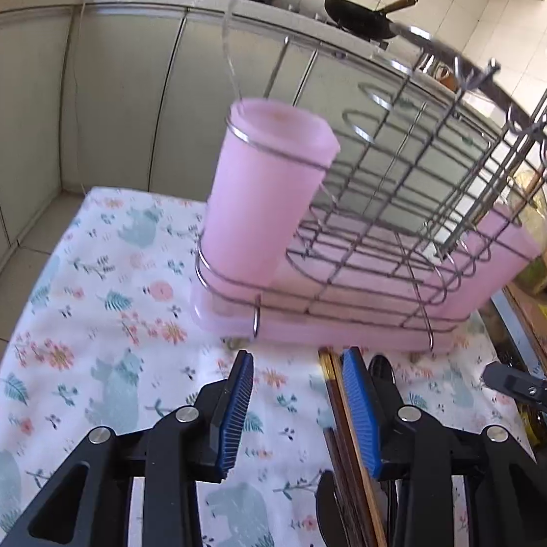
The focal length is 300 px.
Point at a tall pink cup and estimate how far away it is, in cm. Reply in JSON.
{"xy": [263, 192], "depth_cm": 14.5}
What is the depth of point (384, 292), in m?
0.28
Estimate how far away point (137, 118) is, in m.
0.74
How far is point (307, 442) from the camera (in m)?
0.20
